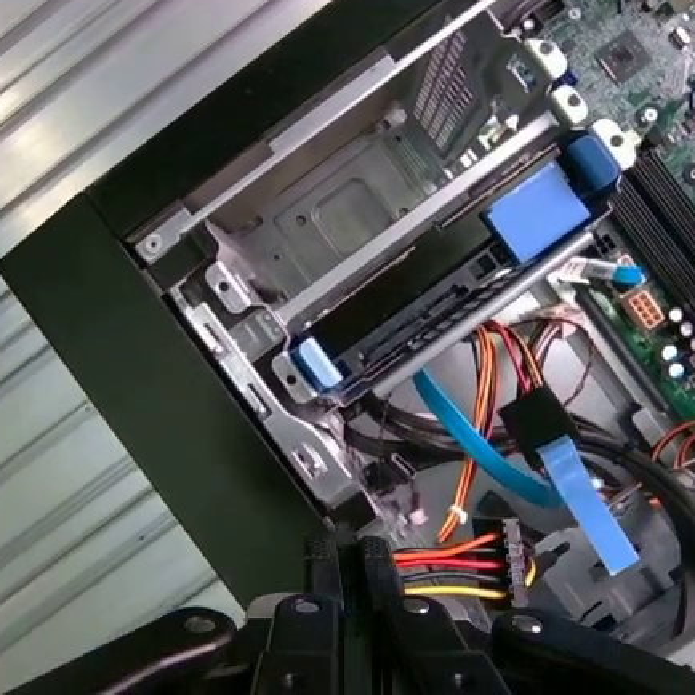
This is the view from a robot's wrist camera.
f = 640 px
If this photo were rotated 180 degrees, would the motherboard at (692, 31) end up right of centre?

No.

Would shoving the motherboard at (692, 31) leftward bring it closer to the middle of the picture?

Yes.

